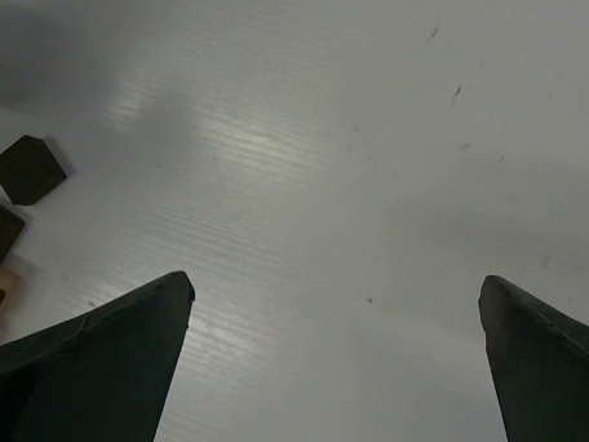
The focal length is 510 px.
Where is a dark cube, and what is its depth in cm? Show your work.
Location: (26, 169)
Edges: (8, 147), (46, 195)
Span in the image = sqrt((46 - 8)**2 + (195 - 147)**2) = 61 px
True span ~ 3.4 cm
Depth = focal length * true span / span in the image = 510 * 3.4 / 61 = 28.4 cm
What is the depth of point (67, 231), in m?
0.298
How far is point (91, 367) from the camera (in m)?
0.095
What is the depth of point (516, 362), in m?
0.116
